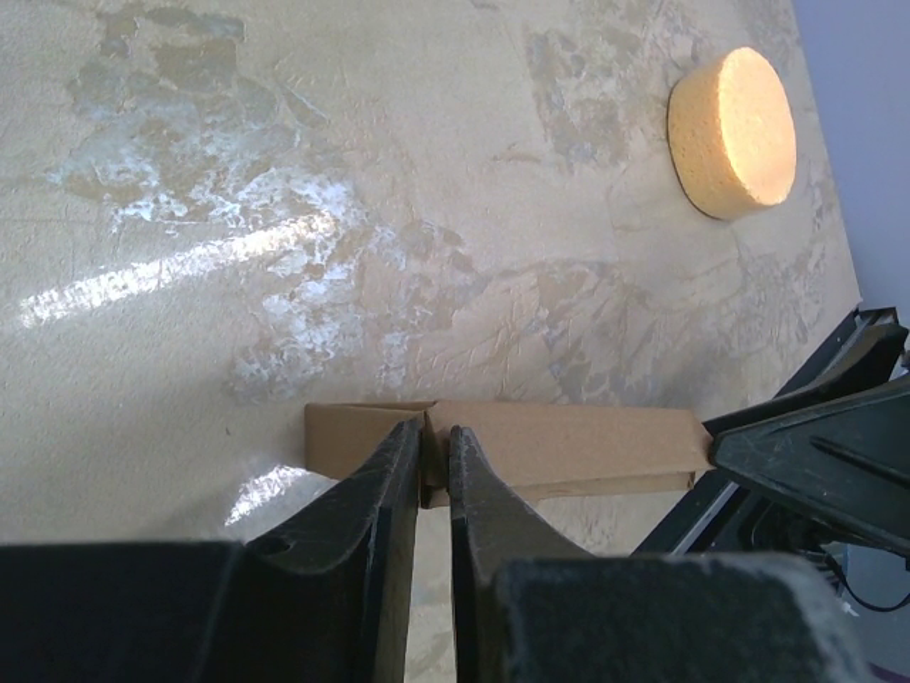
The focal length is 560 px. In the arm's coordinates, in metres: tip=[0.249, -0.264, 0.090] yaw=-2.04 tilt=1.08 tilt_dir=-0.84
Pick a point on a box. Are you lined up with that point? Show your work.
Box: at (550, 451)
Where the gripper would land, going straight down: (372, 433)
Offset right in the picture ≈ 0.042 m
Offset up in the picture ≈ -0.006 m
Picture right, in the arm's axes = (cos(yaw), sin(yaw)) = (cos(-2.04), sin(-2.04)) = (-0.452, -0.892)
Picture up, in the arm's axes = (-sin(yaw), cos(yaw)) = (0.892, -0.452)
Move = offset right × picture right + offset up × picture up = 0.042 × (-0.452, -0.892) + (-0.006) × (0.892, -0.452) = (-0.024, -0.035) m
Target = tip + move = (0.249, -0.264) + (-0.024, -0.035) = (0.225, -0.299) m
Distance to move = √((-0.024)² + (-0.035)²) = 0.042 m
Lined up (within 0.02 m)? 0.042 ≥ 0.02, so no
